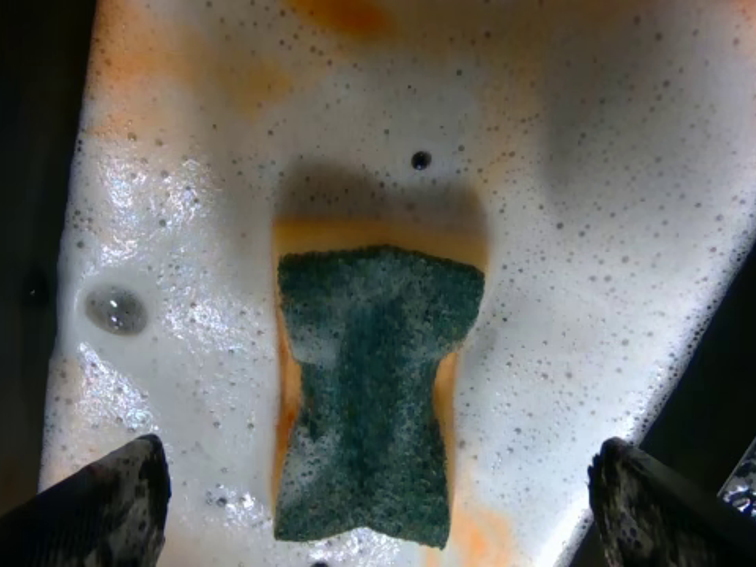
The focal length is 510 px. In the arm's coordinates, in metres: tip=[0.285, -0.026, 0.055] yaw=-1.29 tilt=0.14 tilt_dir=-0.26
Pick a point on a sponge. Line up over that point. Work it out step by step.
Sponge: pixel (378, 296)
Spot straight below the gripper: (366, 368)
Error right in the image ≈ 0.002 m
Error up in the image ≈ 0.019 m
Image right, in the arm's axes = (cos(yaw), sin(yaw)) = (cos(-1.29), sin(-1.29)) = (0.277, -0.961)
Image up, in the arm's axes = (-sin(yaw), cos(yaw)) = (0.961, 0.277)
Move = error right * image right + error up * image up = 0.002 * (0.277, -0.961) + 0.019 * (0.961, 0.277) = (0.019, 0.003) m
Target = tip + move = (0.285, -0.026) + (0.019, 0.003) = (0.304, -0.023) m
Length of the move = sqrt(0.019^2 + 0.003^2) = 0.019 m
Lined up already (within 0.02 m)? 0.019 < 0.02, so yes
